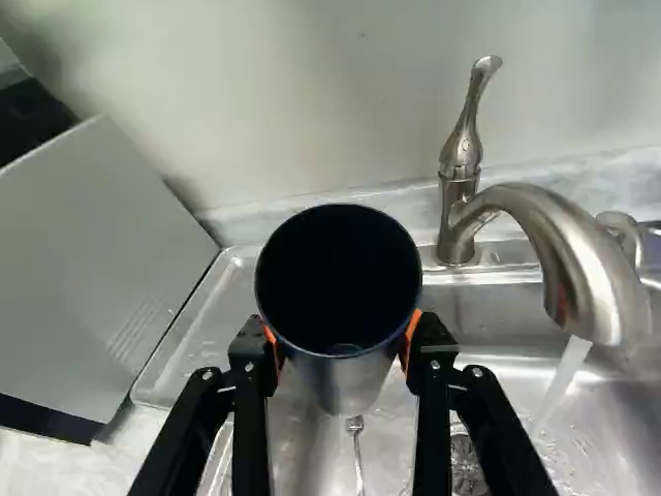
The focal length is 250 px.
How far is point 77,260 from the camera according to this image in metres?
0.315

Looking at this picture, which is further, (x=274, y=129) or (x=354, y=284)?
(x=274, y=129)

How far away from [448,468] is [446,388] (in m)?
0.034

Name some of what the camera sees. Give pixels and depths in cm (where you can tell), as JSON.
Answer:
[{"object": "cup", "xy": [343, 361]}, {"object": "faucet", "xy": [557, 243], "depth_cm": 15.2}, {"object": "tray", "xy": [199, 329], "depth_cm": 44.8}]

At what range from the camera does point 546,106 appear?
0.322m

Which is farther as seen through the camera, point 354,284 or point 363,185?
point 363,185

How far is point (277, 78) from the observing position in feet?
1.142

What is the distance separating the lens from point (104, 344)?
337 millimetres

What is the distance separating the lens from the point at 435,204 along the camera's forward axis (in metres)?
0.425

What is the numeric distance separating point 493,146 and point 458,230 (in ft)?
0.528

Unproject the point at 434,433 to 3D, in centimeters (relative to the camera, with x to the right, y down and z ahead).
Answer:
(3.6, 6.6, 9.3)

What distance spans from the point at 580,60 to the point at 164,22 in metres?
0.529

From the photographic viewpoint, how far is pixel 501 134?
35.6 cm

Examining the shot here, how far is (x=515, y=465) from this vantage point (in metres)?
0.082

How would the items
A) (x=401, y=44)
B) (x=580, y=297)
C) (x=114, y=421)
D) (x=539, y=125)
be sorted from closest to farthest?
(x=580, y=297) → (x=401, y=44) → (x=539, y=125) → (x=114, y=421)

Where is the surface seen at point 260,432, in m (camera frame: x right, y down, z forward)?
(-0.030, 0.067, 0.095)

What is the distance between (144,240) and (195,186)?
0.564 feet

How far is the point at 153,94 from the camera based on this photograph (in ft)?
1.282
